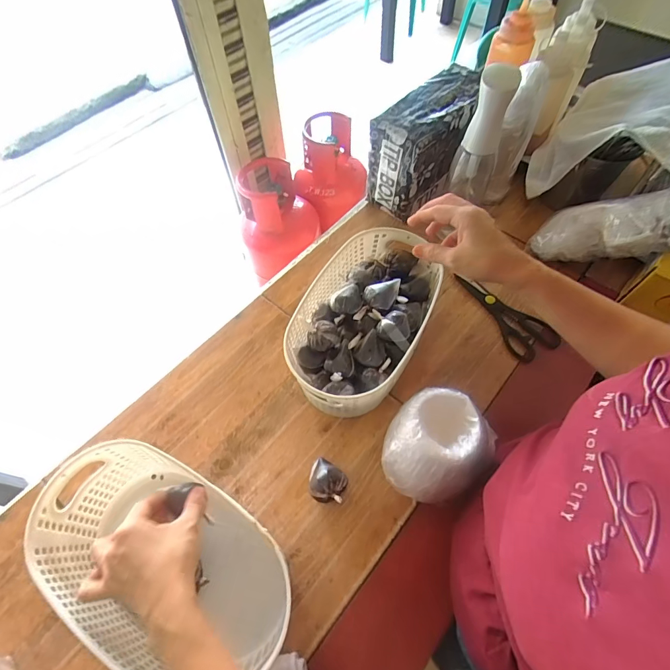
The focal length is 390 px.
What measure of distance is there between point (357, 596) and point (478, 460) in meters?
0.21

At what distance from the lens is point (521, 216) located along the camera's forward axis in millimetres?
767

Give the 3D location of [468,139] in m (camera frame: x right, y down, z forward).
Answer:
(0.199, -0.291, 0.576)

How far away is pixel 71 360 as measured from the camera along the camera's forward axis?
201.9 cm

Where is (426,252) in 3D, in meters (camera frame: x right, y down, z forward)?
(0.109, -0.099, 0.461)

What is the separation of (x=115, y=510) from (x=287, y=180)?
1.24 metres

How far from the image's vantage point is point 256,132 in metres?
1.44

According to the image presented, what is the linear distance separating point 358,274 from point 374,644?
1.498ft

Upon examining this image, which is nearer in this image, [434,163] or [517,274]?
[517,274]

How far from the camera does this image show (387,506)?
1.649ft

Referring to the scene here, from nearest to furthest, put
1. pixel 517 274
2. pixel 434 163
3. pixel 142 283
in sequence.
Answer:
1. pixel 517 274
2. pixel 434 163
3. pixel 142 283

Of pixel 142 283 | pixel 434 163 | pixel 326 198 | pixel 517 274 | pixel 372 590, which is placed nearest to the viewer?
pixel 517 274

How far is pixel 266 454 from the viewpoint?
53.8 centimetres

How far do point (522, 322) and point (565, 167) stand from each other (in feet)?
0.96

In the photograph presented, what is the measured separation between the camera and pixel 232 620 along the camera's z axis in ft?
1.43

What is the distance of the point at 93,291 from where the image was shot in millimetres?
1906

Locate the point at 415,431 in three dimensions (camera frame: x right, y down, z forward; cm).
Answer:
(9.2, 11.0, 44.4)

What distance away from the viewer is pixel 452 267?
1.425 feet

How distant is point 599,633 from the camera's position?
0.19m

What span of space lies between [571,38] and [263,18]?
979 millimetres

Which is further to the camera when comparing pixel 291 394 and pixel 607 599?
pixel 291 394

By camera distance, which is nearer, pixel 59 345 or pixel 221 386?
pixel 221 386

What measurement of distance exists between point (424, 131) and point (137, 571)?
0.68 m
